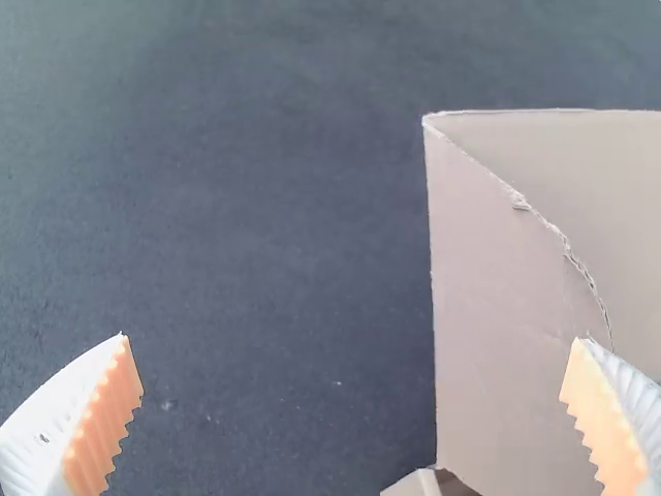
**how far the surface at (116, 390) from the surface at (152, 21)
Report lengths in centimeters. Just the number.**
42.9

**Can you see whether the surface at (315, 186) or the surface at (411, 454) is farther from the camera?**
surface at (315, 186)

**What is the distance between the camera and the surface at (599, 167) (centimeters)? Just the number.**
18.6

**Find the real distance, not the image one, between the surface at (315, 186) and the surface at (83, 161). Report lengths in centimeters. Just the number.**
16.7

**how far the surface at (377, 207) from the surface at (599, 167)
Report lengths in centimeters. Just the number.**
19.5

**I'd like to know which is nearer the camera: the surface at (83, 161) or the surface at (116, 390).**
surface at (116, 390)

